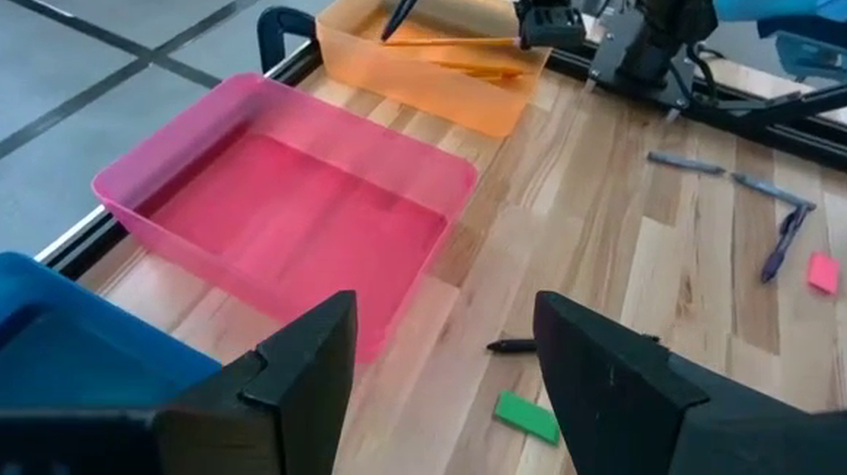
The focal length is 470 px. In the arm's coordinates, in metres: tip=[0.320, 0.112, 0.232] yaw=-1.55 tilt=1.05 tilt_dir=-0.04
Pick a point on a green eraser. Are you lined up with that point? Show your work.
Green eraser: at (516, 411)
Where the gripper would land if lowered vertically: below the picture
Error right in the picture ≈ 0.088 m
Error up in the picture ≈ 0.064 m
Picture right, in the arm's axes = (cos(yaw), sin(yaw)) = (cos(-1.55), sin(-1.55)) = (0.021, -1.000)
Picture up, in the arm's axes = (-sin(yaw), cos(yaw)) = (1.000, 0.021)
Move = error right × picture right + error up × picture up = 0.088 × (0.021, -1.000) + 0.064 × (1.000, 0.021) = (0.066, -0.087) m
New position = tip + move = (0.320, 0.112) + (0.066, -0.087) = (0.386, 0.025) m
Length of the move = √(0.066² + (-0.087)²) = 0.109 m
Lined up (within 0.02 m)? 0.109 ≥ 0.02, so no
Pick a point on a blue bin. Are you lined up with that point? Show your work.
Blue bin: at (47, 347)
Where the gripper would land if lowered vertically: below the picture
Error right in the picture ≈ -0.252 m
Error up in the picture ≈ 0.098 m
Picture right, in the arm's axes = (cos(yaw), sin(yaw)) = (cos(-1.55), sin(-1.55)) = (0.021, -1.000)
Picture up, in the arm's axes = (-sin(yaw), cos(yaw)) = (1.000, 0.021)
Move = error right × picture right + error up × picture up = -0.252 × (0.021, -1.000) + 0.098 × (1.000, 0.021) = (0.093, 0.254) m
New position = tip + move = (0.320, 0.112) + (0.093, 0.254) = (0.413, 0.366) m
Length of the move = √(0.093² + 0.254²) = 0.270 m
Lined up (within 0.02 m)? 0.270 ≥ 0.02, so no
